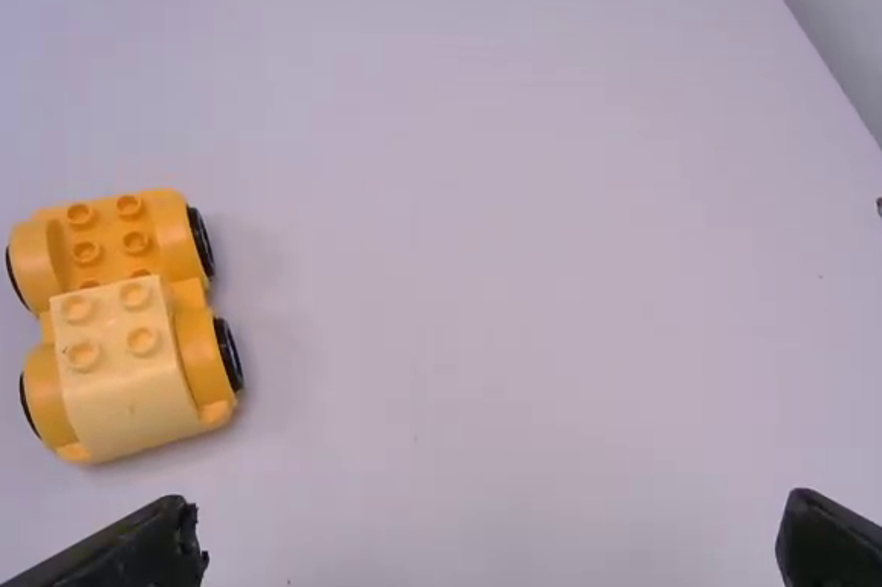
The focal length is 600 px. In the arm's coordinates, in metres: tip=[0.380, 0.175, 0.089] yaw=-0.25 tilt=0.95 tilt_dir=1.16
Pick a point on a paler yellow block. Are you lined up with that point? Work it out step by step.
Paler yellow block: at (135, 370)
Where the gripper would land if lowered vertically: (413, 575)
Error right in the image ≈ -0.090 m
Error up in the image ≈ 0.052 m
Image right, in the arm's axes = (cos(yaw), sin(yaw)) = (cos(-0.25), sin(-0.25)) = (0.969, -0.247)
Image up, in the arm's axes = (-sin(yaw), cos(yaw)) = (0.247, 0.969)
Move = error right · image right + error up · image up = -0.090 · (0.969, -0.247) + 0.052 · (0.247, 0.969) = (-0.074, 0.073) m
Goal = tip + move = (0.380, 0.175) + (-0.074, 0.073) = (0.306, 0.248) m
Length of the move = √((-0.074)² + 0.073²) = 0.104 m
Lined up (within 0.02 m)? 0.104 ≥ 0.02, so no
